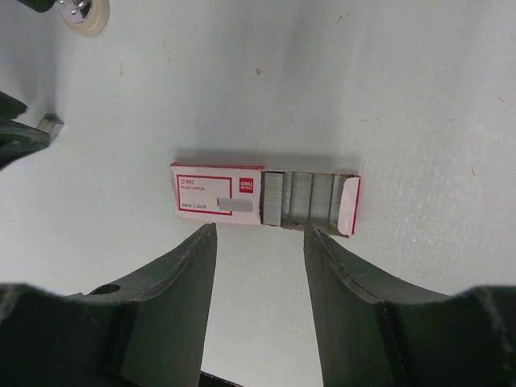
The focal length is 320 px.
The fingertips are 6.8 cm off the table.
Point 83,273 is 0.0 cm above the table.
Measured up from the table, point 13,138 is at 4.2 cm.
